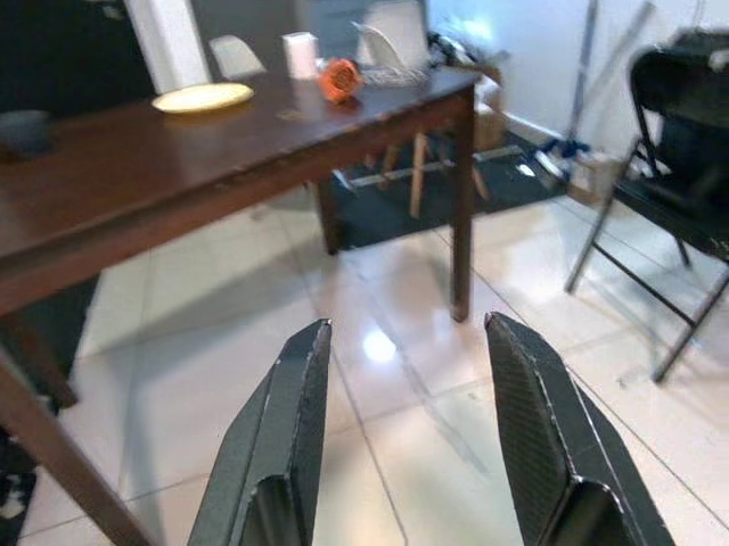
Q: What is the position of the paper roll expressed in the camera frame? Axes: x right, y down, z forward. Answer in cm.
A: -15.8, -53.5, 108.7
